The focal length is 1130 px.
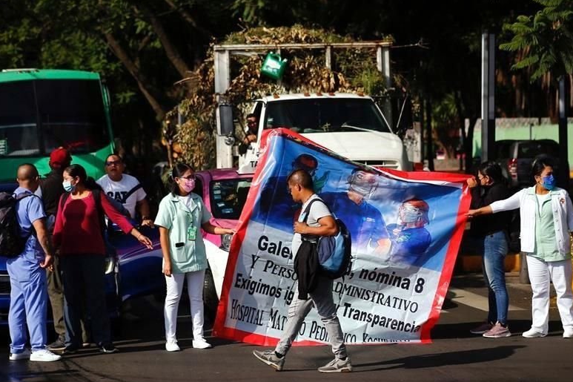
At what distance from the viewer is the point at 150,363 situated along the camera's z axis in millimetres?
9488

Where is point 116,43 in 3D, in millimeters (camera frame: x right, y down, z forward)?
(-5067, -4403, 33585)

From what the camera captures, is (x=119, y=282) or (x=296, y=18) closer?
(x=119, y=282)

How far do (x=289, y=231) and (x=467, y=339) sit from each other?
2088 mm

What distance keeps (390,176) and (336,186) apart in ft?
1.76

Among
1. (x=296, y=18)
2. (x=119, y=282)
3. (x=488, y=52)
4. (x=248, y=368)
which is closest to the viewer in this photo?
(x=248, y=368)

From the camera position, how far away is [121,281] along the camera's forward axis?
11.4 meters

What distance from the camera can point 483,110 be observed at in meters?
17.7

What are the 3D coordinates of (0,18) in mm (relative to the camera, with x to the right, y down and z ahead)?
(-9253, -5561, 36316)

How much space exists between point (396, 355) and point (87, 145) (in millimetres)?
11387

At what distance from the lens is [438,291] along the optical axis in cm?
1018

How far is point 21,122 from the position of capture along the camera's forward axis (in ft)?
64.9

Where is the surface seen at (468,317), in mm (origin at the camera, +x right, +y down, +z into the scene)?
(1957, 1352, 12177)

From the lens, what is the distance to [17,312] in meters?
9.60

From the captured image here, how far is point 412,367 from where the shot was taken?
360 inches

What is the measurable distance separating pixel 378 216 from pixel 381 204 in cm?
12

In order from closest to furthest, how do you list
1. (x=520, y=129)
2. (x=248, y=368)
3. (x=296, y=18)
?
(x=248, y=368)
(x=296, y=18)
(x=520, y=129)

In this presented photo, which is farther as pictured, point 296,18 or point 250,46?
point 296,18

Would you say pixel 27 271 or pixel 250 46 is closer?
pixel 27 271

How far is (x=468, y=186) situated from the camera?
10.5m

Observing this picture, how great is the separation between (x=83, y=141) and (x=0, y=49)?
17574 millimetres

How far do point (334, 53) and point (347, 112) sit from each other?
1.62 meters

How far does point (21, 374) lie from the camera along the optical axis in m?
9.03
